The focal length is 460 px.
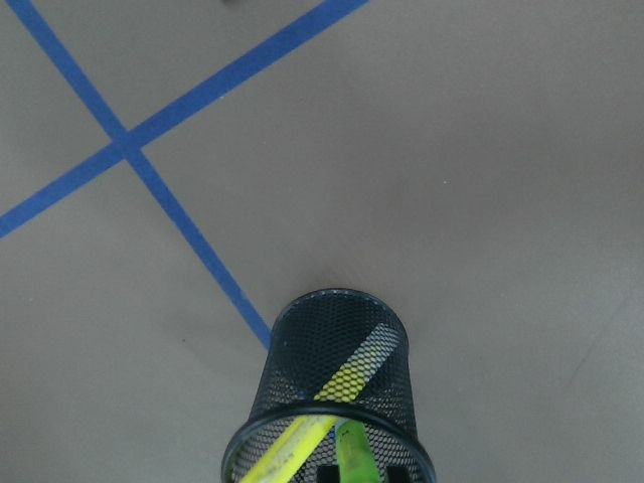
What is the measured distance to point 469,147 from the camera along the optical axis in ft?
0.74

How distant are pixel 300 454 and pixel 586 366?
0.583 feet

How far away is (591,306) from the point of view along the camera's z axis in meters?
0.26

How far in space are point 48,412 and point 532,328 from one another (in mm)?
324

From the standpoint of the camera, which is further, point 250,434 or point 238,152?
point 238,152

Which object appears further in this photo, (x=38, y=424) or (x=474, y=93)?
(x=38, y=424)

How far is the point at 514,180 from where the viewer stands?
0.23 meters

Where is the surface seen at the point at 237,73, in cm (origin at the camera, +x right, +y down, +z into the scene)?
(-4.0, -7.8, 21.9)

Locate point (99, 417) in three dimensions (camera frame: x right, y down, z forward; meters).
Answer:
(-0.155, 0.123, 0.321)

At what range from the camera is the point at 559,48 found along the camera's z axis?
20.3cm

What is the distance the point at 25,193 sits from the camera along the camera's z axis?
0.833 ft

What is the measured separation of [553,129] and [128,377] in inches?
11.36

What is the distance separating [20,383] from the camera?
1.031 ft

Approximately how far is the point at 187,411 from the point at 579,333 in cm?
24.9

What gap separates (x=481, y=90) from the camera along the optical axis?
0.21m

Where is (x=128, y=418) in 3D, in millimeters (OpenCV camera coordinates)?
(-133, 123, 319)

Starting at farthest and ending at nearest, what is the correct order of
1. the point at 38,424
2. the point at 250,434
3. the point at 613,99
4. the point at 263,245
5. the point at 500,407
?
1. the point at 38,424
2. the point at 500,407
3. the point at 263,245
4. the point at 613,99
5. the point at 250,434

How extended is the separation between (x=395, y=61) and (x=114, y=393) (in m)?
0.27

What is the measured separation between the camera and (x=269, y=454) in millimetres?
202

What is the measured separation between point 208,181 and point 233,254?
0.04m

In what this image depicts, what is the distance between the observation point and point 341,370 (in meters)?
0.21

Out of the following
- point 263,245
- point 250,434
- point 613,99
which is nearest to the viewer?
point 250,434
